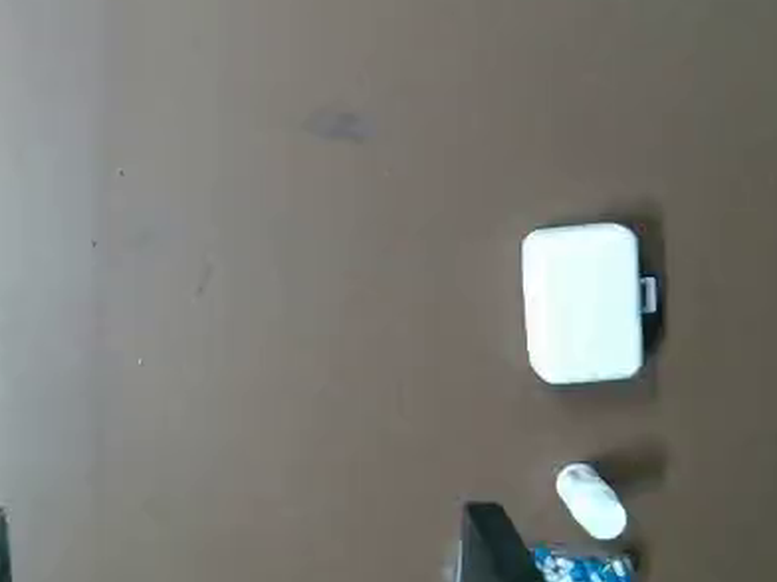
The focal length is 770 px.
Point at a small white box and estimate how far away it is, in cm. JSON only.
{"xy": [587, 297], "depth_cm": 51.9}
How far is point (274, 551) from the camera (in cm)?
58.7
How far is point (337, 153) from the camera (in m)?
0.548
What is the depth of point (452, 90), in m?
0.541
